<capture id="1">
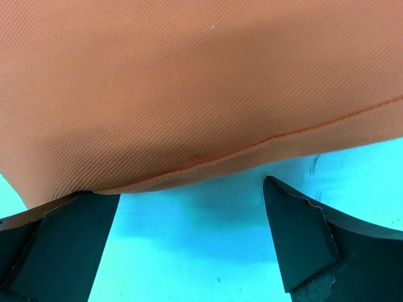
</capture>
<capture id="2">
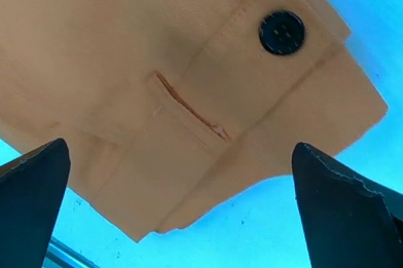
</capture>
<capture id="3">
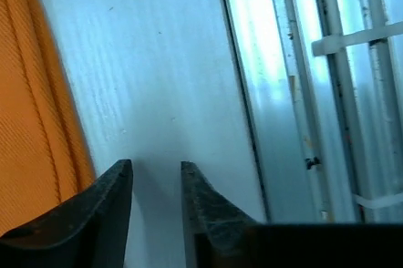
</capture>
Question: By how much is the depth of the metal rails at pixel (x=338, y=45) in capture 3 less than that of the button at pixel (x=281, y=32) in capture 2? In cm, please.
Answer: 3.1 cm

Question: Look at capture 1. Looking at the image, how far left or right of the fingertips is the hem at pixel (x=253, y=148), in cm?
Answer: 3.0 cm to the right

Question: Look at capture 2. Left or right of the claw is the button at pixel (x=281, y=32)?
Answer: right

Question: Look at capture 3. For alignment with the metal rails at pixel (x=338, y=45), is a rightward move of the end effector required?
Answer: yes

